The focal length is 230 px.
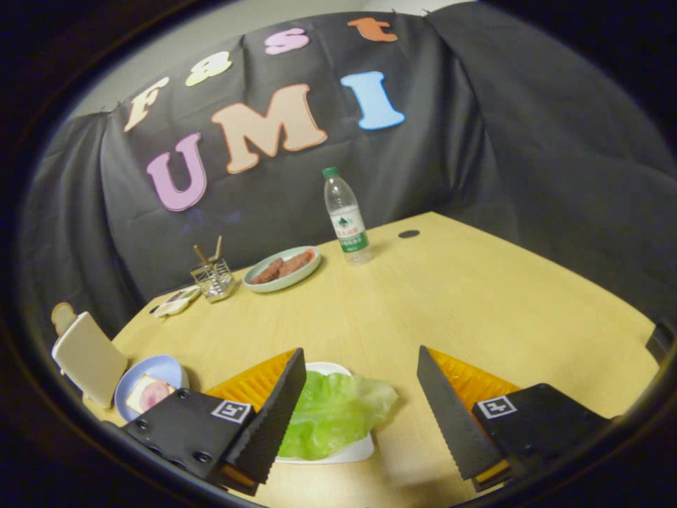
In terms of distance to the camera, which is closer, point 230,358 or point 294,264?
point 230,358

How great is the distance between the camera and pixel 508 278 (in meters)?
0.27

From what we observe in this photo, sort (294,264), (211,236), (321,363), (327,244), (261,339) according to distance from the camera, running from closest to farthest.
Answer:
(321,363) → (261,339) → (294,264) → (327,244) → (211,236)

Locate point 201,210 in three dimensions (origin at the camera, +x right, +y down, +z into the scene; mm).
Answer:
(-547, -199, 787)

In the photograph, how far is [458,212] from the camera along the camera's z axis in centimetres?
76.1

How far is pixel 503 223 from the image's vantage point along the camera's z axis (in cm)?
70.0

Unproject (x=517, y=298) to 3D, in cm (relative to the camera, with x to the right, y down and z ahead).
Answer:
(22.4, 6.3, 22.3)

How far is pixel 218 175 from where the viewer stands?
2.444 feet

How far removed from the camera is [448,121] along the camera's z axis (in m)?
0.63

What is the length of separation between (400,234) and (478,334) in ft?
1.32

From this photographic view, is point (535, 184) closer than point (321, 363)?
No

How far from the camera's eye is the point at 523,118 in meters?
0.42

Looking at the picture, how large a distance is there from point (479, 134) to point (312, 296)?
852 millimetres

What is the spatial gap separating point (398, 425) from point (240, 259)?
2.810 feet

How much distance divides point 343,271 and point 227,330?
28.0cm

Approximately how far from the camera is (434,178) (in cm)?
70.9

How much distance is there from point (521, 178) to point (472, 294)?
2.022 ft

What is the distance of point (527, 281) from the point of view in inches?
9.47

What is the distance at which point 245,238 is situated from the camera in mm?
834

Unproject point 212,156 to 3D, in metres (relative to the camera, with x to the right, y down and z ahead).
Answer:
(-0.493, -0.427, 0.716)

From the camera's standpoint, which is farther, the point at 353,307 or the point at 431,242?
the point at 431,242

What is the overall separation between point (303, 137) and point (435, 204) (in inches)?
21.35

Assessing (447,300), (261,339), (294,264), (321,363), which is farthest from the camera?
(294,264)
